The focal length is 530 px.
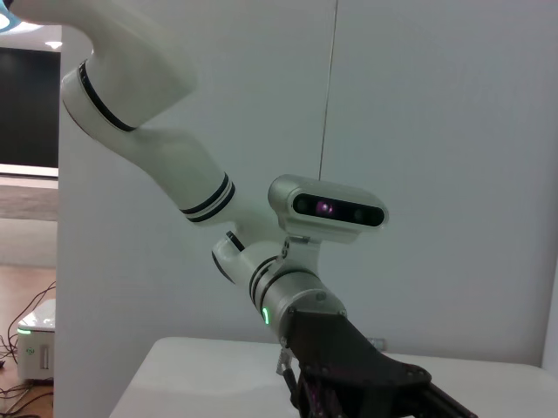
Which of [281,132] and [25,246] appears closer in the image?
[281,132]

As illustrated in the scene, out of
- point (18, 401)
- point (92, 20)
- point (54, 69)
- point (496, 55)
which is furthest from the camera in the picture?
point (54, 69)

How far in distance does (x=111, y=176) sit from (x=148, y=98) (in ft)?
1.319

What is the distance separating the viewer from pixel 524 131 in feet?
2.555

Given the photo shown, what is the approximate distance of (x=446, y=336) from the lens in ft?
2.710

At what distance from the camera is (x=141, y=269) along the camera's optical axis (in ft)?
2.647

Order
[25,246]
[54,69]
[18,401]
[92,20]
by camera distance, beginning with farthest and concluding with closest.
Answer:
[54,69] > [25,246] > [18,401] > [92,20]

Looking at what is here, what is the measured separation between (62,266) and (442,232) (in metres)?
0.580

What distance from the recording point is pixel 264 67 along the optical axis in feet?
2.492

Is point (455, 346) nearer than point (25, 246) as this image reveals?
Yes

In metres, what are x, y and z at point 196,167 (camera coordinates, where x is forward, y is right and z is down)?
(0.495, -0.083, -0.040)

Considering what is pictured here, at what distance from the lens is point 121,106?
0.418 m

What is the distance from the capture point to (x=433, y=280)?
812mm

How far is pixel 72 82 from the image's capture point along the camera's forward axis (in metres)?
0.419

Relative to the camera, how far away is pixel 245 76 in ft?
2.498

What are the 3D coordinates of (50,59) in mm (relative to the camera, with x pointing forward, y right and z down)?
(5947, -2617, -1685)

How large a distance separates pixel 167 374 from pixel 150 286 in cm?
17.6

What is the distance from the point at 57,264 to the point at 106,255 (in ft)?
0.255

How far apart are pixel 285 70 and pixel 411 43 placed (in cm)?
18.2

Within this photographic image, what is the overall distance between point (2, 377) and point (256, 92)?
6.431 ft

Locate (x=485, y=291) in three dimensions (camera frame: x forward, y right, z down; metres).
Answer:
(0.815, 0.307, 0.124)

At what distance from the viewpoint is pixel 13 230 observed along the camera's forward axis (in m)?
4.541

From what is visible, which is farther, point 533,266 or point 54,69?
point 54,69
